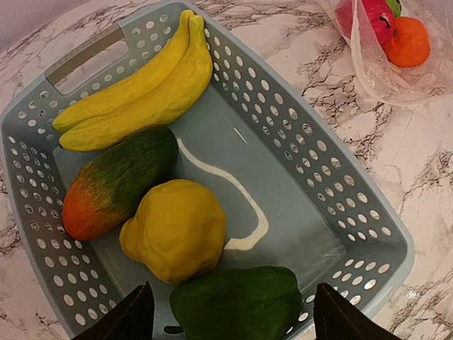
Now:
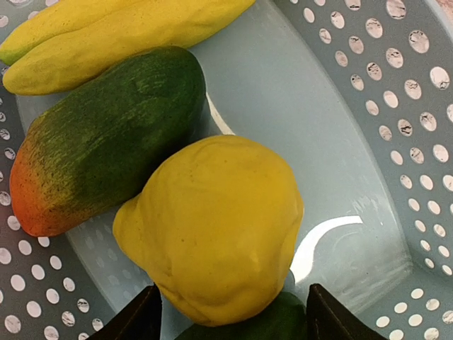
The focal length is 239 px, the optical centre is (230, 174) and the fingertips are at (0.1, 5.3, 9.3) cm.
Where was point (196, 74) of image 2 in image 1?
[172, 139]
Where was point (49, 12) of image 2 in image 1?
[85, 102]
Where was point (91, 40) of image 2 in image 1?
[115, 121]
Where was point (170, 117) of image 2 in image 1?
[160, 159]
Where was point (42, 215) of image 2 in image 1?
[90, 216]
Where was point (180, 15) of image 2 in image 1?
[162, 106]
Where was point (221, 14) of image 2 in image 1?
[185, 103]
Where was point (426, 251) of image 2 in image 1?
[344, 228]
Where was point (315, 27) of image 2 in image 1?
[239, 103]
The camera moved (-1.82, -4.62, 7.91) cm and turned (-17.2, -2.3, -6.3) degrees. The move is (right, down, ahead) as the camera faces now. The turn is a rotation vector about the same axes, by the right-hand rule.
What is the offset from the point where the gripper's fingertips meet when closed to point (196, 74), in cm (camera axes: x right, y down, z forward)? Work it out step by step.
Same point in image 1: (172, 139)
Lens distortion: too large to triangulate
Estimated depth ≈ 9.6 cm
Right of the camera ≈ -1.5 cm
Down from the camera ≈ -4.3 cm
Offset = (right, down, depth) - fingertips = (-1.5, -4.3, 9.6) - (0.1, 5.3, 9.3) = (-1.6, -9.6, 0.3) cm
Would closing now pinch that exact spot? no
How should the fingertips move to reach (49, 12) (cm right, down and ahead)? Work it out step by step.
Same point in image 1: (85, 102)
Lens distortion: too large to triangulate
Estimated depth ≈ 8.5 cm
Right of the camera ≈ -10.1 cm
Down from the camera ≈ -9.1 cm
Offset = (right, down, depth) - fingertips = (-10.1, -9.1, 8.5) - (0.1, 5.3, 9.3) = (-10.2, -14.4, -0.8) cm
Would closing now pinch that exact spot? no
